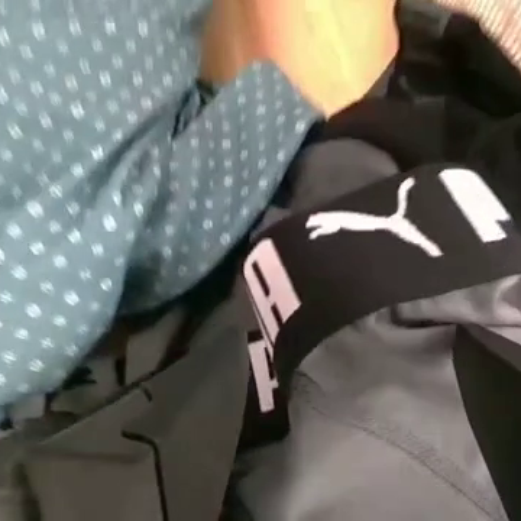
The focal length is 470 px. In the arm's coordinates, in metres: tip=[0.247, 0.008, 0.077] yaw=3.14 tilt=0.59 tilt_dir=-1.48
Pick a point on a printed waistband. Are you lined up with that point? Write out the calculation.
Printed waistband: at (378, 239)
Spot straight below the gripper: (361, 338)
Offset right in the image ≈ 0.005 m
Offset up in the image ≈ 0.024 m
Image right, in the arm's axes = (cos(yaw), sin(yaw)) = (cos(3.14), sin(3.14)) = (-1.000, 0.002)
Image up, in the arm's axes = (-sin(yaw), cos(yaw)) = (-0.002, -1.000)
Move = offset right · image right + offset up · image up = 0.005 · (-1.000, 0.002) + 0.024 · (-0.002, -1.000) = (-0.005, -0.024) m
Goal = tip + move = (0.247, 0.008) + (-0.005, -0.024) = (0.242, -0.016) m
Length of the move = √((-0.005)² + (-0.024)²) = 0.025 m
Lined up (within 0.02 m)? 0.025 ≥ 0.02, so no
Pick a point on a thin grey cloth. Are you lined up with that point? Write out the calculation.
Thin grey cloth: at (392, 391)
Spot straight below the gripper: (361, 338)
Offset right in the image ≈ 0.007 m
Offset up in the image ≈ -0.012 m
Image right, in the arm's axes = (cos(yaw), sin(yaw)) = (cos(3.14), sin(3.14)) = (-1.000, 0.002)
Image up, in the arm's axes = (-sin(yaw), cos(yaw)) = (-0.002, -1.000)
Move = offset right · image right + offset up · image up = 0.007 · (-1.000, 0.002) + (-0.012) · (-0.002, -1.000) = (-0.007, 0.012) m
Goal = tip + move = (0.247, 0.008) + (-0.007, 0.012) = (0.240, 0.020) m
Length of the move = √((-0.007)² + 0.012²) = 0.014 m
Lined up (within 0.02 m)? 0.014 < 0.02, so yes
